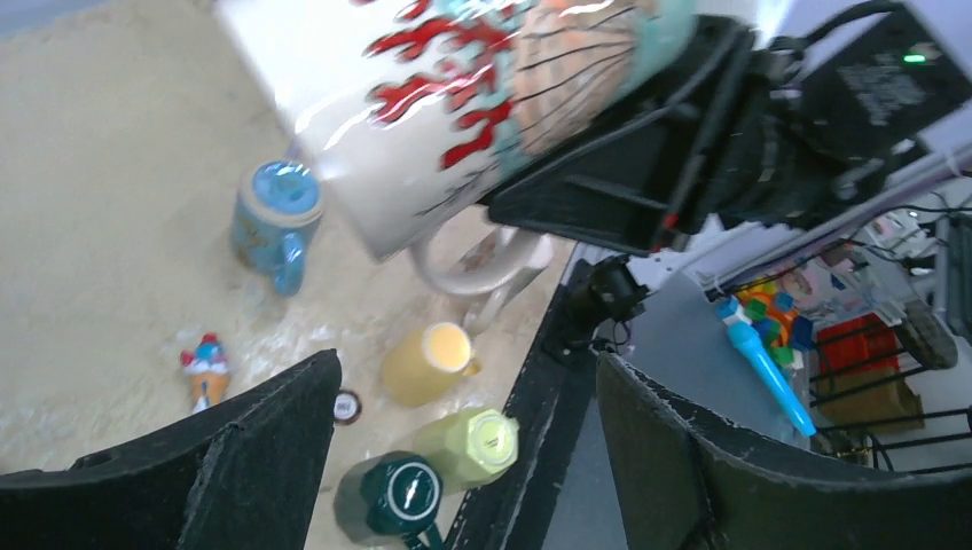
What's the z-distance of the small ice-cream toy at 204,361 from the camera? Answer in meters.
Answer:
From the viewpoint of this photo, the small ice-cream toy at 204,361 is 0.456 meters away.
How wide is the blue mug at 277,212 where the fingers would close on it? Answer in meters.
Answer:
Edge to edge, the blue mug at 277,212 spans 0.077 meters.
